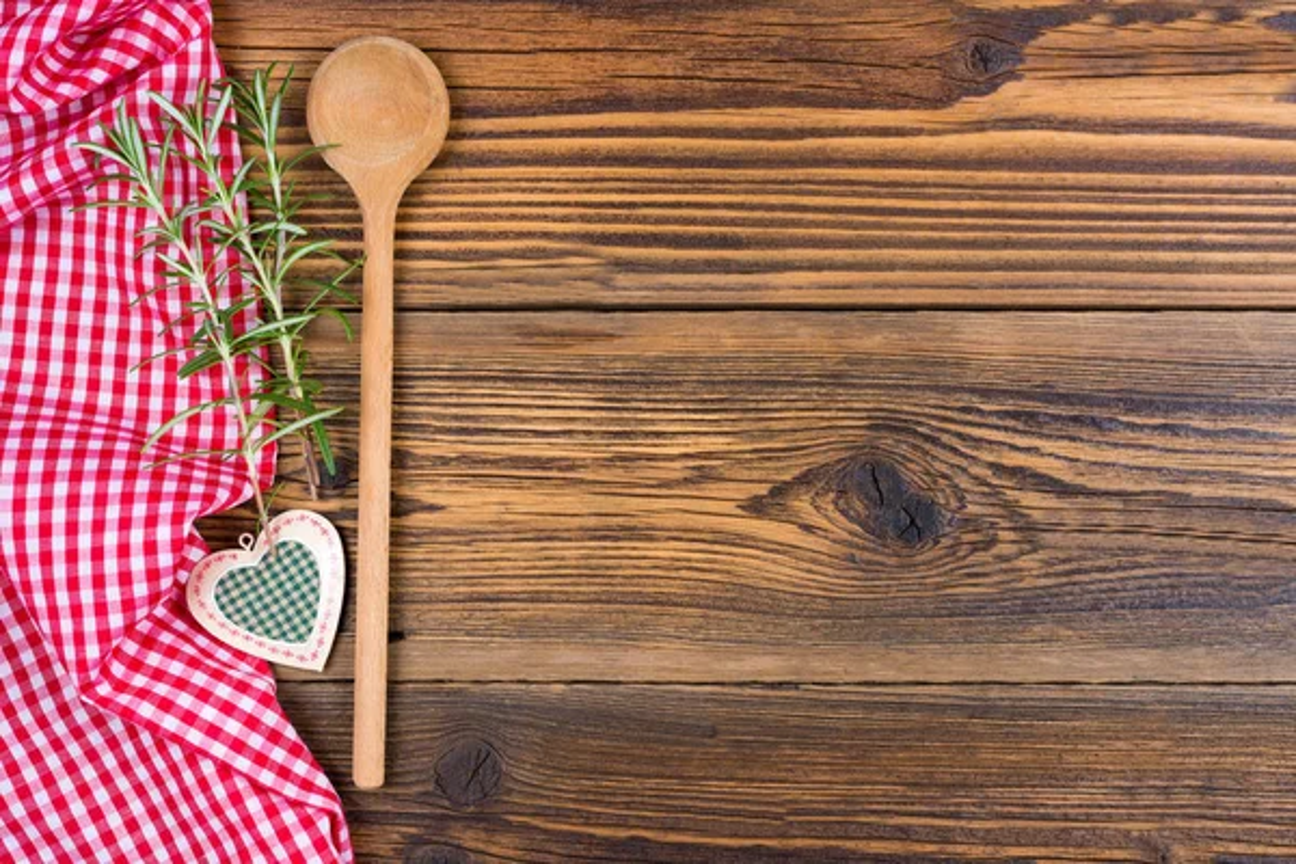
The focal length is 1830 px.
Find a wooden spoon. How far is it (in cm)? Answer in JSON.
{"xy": [379, 167], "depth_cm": 73.7}
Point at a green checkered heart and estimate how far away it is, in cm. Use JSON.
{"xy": [275, 595], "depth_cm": 74.2}
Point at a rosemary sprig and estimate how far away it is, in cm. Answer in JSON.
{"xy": [234, 266], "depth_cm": 72.1}
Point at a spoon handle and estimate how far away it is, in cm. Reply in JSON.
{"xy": [374, 495], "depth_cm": 73.3}
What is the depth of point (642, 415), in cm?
75.2
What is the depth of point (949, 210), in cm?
75.2
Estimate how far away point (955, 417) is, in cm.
75.2
